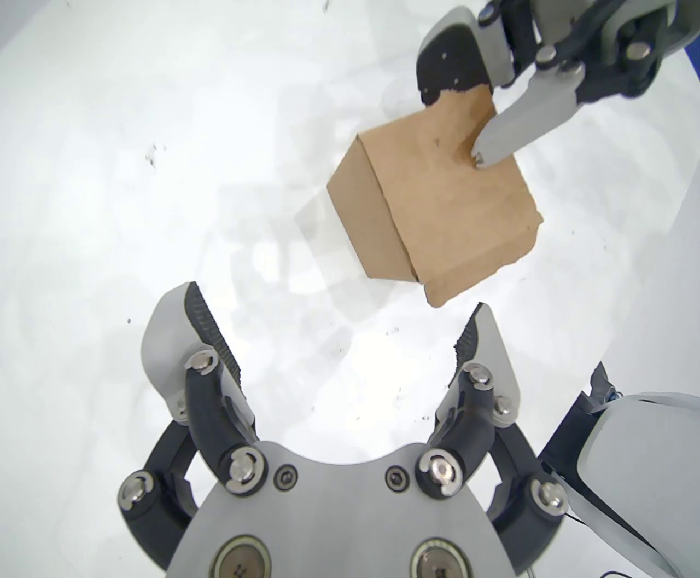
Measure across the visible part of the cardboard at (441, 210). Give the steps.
Real span ≈ 9.4 cm
Endpoints: (398, 119), (475, 283)
Span in pixels = √((475 − 398)² + (283 − 119)²) = 181 px
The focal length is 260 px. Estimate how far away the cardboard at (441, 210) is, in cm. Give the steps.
Distance from the camera = focal length × real span / span in pixels = 260 × 9.4 / 181 = 13.5 cm
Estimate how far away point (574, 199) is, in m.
0.258
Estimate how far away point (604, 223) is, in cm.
27.1
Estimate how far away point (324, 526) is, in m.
0.049
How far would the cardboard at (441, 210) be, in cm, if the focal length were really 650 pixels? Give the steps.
Distance from the camera = focal length × real span / span in pixels = 650 × 9.4 / 181 = 33.8 cm
